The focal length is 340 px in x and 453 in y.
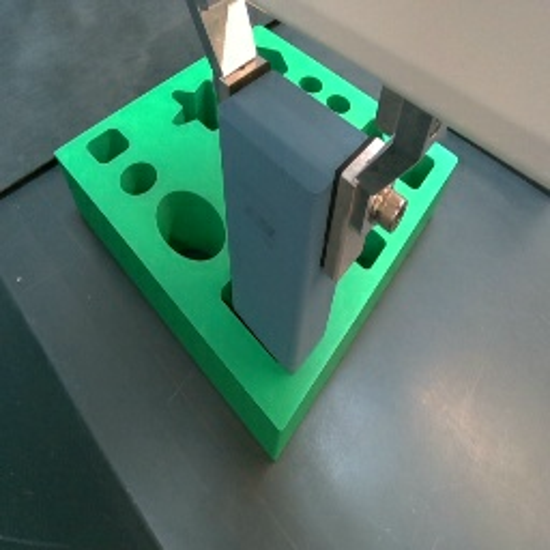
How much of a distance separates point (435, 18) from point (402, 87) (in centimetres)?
1.1

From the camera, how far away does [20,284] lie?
25.7 cm

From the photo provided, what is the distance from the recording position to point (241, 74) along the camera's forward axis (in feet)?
0.42

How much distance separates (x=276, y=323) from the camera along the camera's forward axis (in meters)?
0.16

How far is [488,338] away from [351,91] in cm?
19.6

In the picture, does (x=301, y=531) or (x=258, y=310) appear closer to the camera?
(x=258, y=310)

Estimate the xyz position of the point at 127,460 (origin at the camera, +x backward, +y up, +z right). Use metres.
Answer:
(-0.206, -0.085, -0.087)

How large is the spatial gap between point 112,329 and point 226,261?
9.8 centimetres

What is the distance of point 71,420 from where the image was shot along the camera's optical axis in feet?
0.67

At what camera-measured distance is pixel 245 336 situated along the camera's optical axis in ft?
0.64

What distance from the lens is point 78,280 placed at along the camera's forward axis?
0.26 metres

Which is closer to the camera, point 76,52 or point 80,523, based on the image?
point 80,523

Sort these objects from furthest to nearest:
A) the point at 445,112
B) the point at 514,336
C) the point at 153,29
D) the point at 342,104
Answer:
the point at 153,29, the point at 342,104, the point at 514,336, the point at 445,112

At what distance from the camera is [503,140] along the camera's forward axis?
2.50 inches

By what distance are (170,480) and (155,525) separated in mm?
19

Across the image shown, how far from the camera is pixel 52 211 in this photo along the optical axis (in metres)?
0.29

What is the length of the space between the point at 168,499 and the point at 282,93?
0.586 ft

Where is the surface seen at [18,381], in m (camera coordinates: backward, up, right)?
(-0.188, -0.044, -0.141)

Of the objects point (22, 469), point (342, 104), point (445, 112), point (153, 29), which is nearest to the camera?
point (445, 112)

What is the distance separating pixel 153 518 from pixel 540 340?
0.29 meters

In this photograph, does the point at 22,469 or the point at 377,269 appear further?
the point at 377,269

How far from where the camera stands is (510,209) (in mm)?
324

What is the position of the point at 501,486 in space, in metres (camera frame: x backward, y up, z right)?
(-0.211, -0.099, 0.147)
